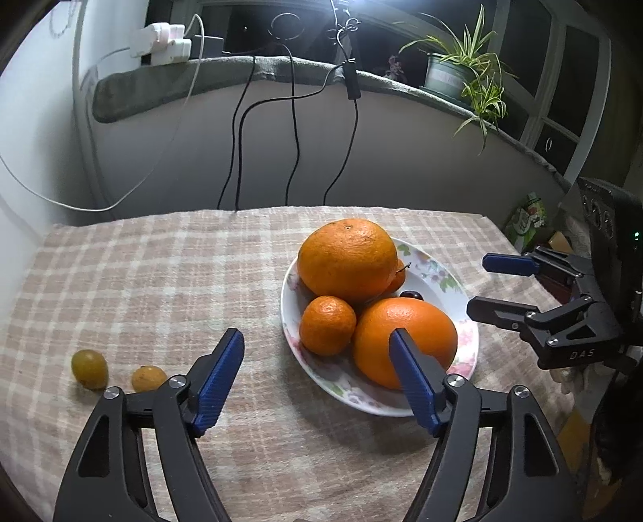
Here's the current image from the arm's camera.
Q1. What's the depth to the spot at (184, 350) in cm? Answer in a sentence.
A1. Seen from the camera, the spot at (184, 350) lies at a depth of 16.5 cm.

Q2. Find the distance between the spot at (279, 403) and the camera. Report lengths in cm. Answer in a sentence.
A2. The distance from the camera to the spot at (279, 403) comes out to 15.3 cm.

Q3. Distance of the spot at (235, 455) from the lens in cm? Answer in a sentence.
A3. The camera sees the spot at (235, 455) at a depth of 11.9 cm.

Q4. Guess how far the spot at (491, 147) is from the lens. Report lengths in cm. Answer in a sentence.
A4. From where the picture was taken, the spot at (491, 147) is about 45.0 cm away.

Q5. From the camera, how far is the spot at (391, 205) in cm? Answer in a sentence.
A5. The range from the camera to the spot at (391, 205) is 53.0 cm.

Q6. Could you estimate how far the spot at (512, 257) is from the camera in cm? Answer in a sentence.
A6. The distance between the lens and the spot at (512, 257) is 18.0 cm.

Q7. If you measured straight from the spot at (391, 205) to the spot at (279, 403) with a ruler, what would you get in cm? Answer in a sentence.
A7. The spot at (391, 205) and the spot at (279, 403) are 48.5 cm apart.

Q8. If you measured straight from the spot at (184, 350) to the spot at (235, 455) with a ruler, what would you get in cm? Answer in a sentence.
A8. The distance from the spot at (184, 350) to the spot at (235, 455) is 8.9 cm.

